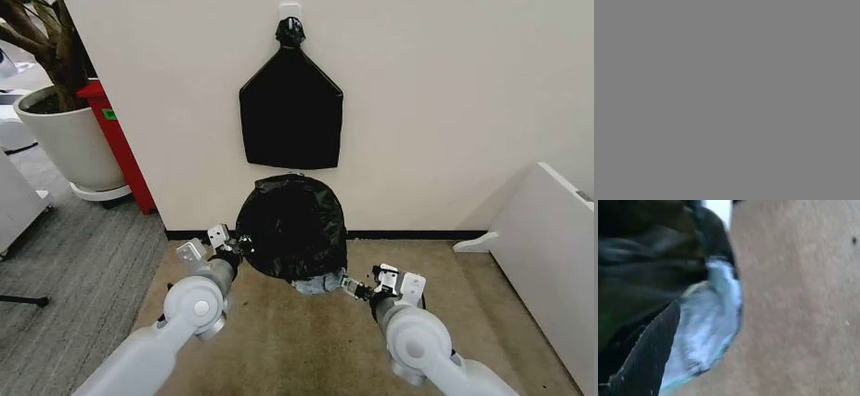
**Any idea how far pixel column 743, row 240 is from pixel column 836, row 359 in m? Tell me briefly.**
Around 0.295 m, point to point.

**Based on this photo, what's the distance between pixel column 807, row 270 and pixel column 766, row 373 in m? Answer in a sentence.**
I get 0.176 m.

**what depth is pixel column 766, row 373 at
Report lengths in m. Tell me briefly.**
0.434 m.

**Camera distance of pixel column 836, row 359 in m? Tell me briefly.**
Roughly 0.387 m.

